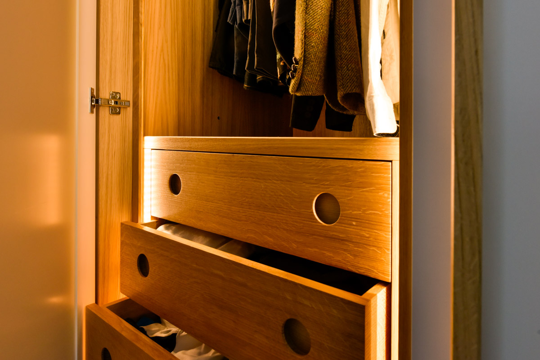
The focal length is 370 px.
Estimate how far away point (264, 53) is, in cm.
90.5
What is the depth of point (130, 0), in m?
1.011
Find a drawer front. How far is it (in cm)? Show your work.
Position in the image: (283, 205)
Opposite edges: (152, 179), (390, 226)
Size in pixels = sqrt((390 - 152)**2 + (226 - 179)**2) = 243 px
Physical size ~ 45.0 cm
Distance from the camera = focal length * physical size / size in pixels = 370 * 45.0 / 243 = 68.5 cm
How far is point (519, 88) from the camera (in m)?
0.500
